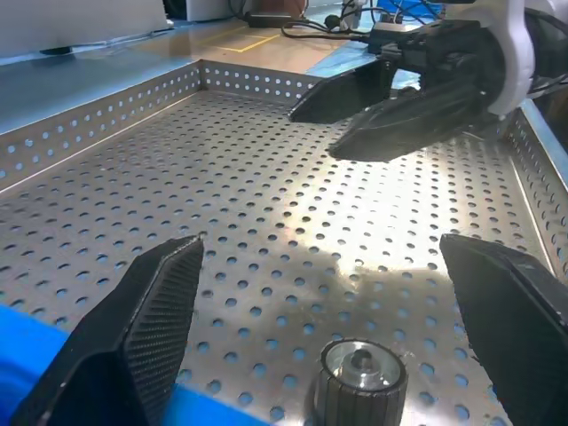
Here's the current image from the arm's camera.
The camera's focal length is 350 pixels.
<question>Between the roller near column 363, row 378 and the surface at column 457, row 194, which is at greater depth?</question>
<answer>surface at column 457, row 194</answer>
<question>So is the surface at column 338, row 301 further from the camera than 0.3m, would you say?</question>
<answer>No</answer>
